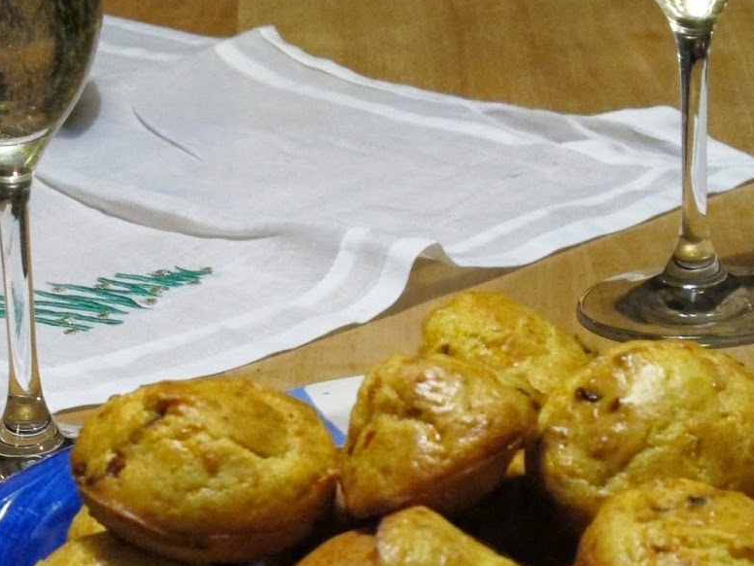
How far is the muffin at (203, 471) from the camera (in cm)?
86.1
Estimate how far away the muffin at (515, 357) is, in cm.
94.5
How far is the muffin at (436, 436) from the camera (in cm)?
85.8
